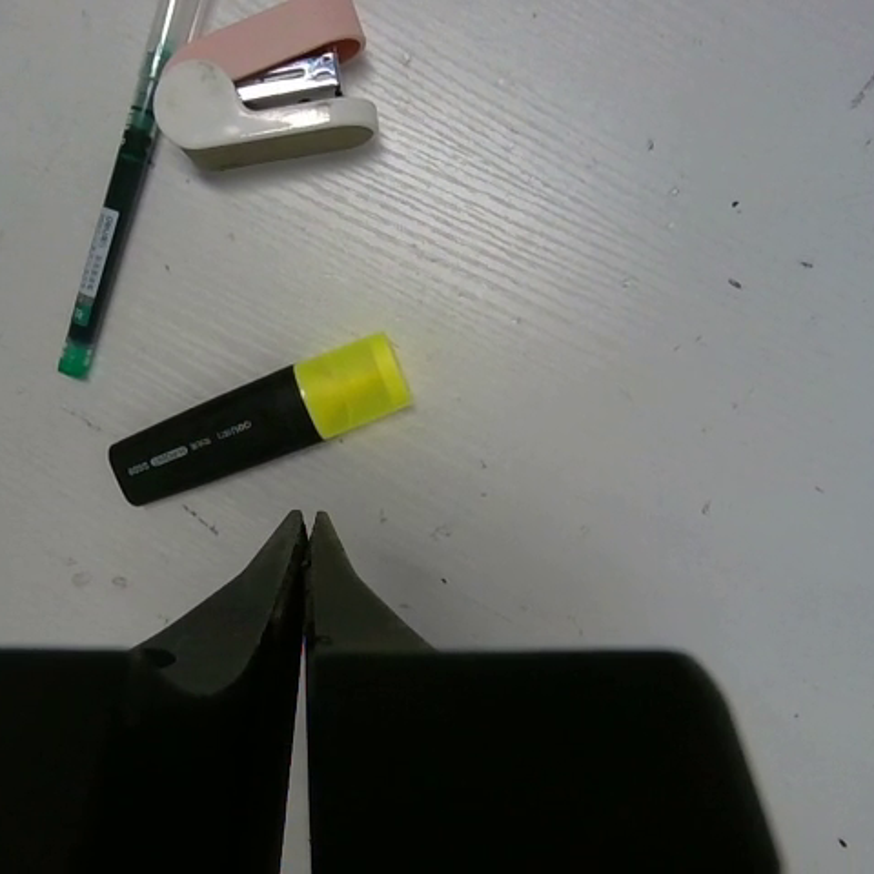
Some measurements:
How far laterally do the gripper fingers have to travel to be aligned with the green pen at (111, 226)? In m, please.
To be in line with the green pen at (111, 226), the fingertips should slide 0.070 metres to the left.
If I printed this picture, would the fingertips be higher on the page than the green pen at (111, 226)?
No.
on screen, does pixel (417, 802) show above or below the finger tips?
In the photo, pixel (417, 802) is below the finger tips.
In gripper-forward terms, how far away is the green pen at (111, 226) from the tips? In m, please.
The green pen at (111, 226) lies ahead of the gripper tips, along the gripper axis, by 0.127 metres.
